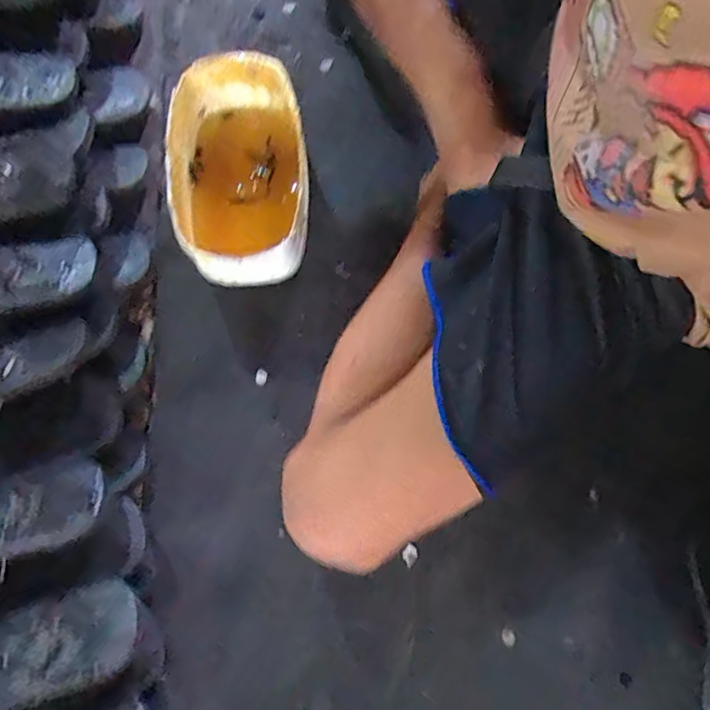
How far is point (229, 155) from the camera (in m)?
0.49
